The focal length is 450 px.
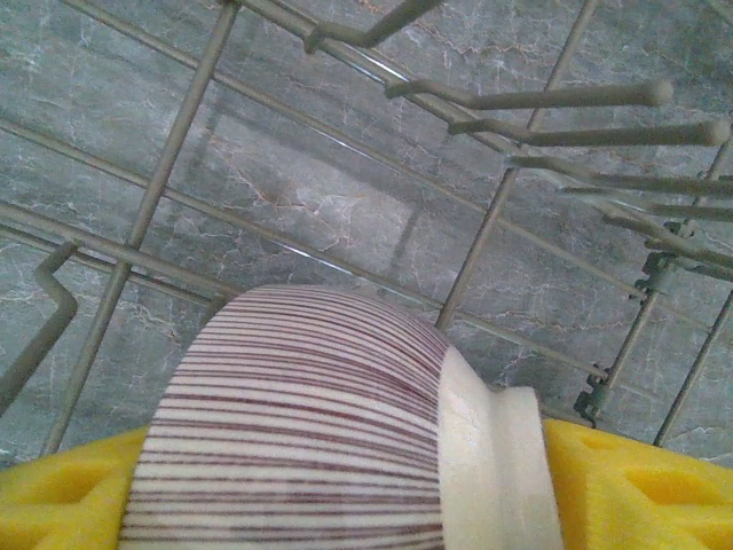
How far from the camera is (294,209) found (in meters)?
0.184

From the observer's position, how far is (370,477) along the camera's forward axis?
6.7 centimetres

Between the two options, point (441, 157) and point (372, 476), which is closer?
point (372, 476)

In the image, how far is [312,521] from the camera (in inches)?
2.48

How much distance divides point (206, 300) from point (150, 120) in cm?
7.1

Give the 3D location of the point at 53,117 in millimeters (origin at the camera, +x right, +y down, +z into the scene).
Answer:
(-111, -54, 155)

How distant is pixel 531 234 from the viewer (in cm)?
21.7

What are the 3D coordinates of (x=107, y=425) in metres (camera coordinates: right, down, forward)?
(-0.106, 0.062, 0.177)

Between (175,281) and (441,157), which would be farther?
(441,157)

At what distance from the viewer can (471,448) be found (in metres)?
0.075

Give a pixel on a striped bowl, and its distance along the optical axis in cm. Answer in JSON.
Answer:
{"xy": [308, 424], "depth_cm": 6.9}

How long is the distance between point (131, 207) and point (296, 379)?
0.129 meters

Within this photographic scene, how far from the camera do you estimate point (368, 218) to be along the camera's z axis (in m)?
0.193

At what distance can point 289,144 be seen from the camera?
0.179m

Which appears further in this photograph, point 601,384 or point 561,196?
point 601,384

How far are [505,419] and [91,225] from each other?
159 millimetres

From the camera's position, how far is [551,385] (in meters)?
0.236

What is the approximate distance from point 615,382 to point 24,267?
282 mm
